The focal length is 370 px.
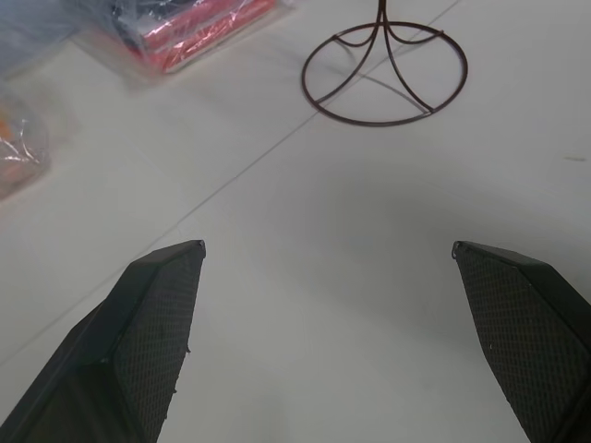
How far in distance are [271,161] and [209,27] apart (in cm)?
22.6

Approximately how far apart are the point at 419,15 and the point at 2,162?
19.46 inches

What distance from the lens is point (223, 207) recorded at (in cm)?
32.8

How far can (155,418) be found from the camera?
0.069 meters

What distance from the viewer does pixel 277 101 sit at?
0.386 metres

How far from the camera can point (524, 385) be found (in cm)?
7.2

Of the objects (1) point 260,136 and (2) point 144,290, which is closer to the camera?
(2) point 144,290

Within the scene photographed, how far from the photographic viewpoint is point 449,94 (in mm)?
343

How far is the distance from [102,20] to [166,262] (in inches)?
21.39

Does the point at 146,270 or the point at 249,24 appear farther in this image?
the point at 249,24

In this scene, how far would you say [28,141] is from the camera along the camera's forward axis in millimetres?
408

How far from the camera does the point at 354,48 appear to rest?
0.406m

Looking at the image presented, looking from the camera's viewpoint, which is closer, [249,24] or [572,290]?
[572,290]

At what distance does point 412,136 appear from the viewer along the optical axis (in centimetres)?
32.6

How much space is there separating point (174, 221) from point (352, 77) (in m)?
0.231

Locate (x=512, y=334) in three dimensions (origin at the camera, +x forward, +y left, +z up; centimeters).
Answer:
(7.6, -4.6, -2.3)

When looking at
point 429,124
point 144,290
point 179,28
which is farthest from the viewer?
point 179,28

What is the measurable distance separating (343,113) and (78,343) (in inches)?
13.17

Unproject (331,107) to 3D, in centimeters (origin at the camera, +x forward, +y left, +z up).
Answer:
(36.4, -3.5, 11.6)

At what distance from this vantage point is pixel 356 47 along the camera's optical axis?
0.405m

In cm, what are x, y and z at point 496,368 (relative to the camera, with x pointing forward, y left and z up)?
(8.3, -4.6, -3.3)

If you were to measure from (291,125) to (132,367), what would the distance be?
328 mm

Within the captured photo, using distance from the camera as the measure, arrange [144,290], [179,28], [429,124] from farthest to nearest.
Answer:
[179,28] > [429,124] > [144,290]
